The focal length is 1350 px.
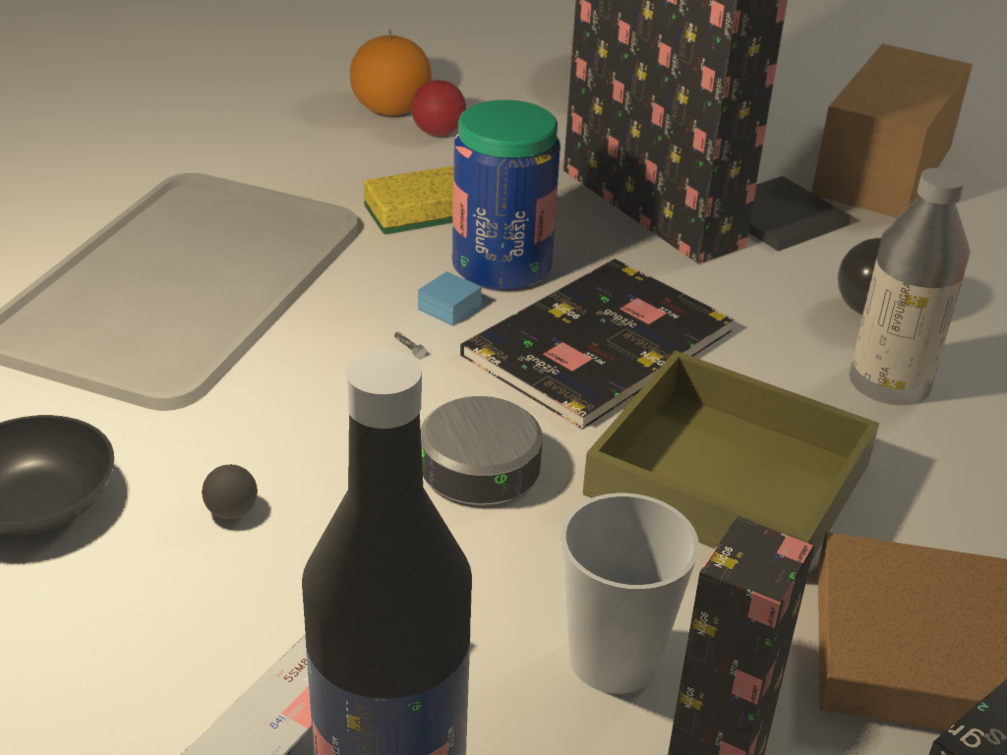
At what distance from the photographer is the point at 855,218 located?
1.262 m

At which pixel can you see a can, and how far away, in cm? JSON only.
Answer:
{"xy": [481, 450], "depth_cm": 91.4}

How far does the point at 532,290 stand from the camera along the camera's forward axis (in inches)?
44.93

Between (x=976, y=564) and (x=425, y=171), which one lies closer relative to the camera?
(x=976, y=564)

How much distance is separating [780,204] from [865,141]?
96 mm

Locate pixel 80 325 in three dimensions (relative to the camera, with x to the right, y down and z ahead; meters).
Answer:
(-0.335, -0.041, 1.069)

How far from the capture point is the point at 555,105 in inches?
56.39

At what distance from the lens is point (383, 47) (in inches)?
53.19

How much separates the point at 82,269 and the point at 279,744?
0.561 metres

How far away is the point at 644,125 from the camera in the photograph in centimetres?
118.6

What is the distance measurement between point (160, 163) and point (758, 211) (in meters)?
0.568

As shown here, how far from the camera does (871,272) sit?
1.085 m

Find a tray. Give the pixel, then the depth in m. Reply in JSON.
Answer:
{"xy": [172, 290], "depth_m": 1.114}

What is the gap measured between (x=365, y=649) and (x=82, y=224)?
74.1 cm

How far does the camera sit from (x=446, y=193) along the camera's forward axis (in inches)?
47.85

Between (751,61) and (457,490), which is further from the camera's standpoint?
(751,61)

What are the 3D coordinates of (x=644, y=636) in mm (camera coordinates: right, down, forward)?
(79, 145, 758)

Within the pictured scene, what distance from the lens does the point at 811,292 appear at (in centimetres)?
115.6
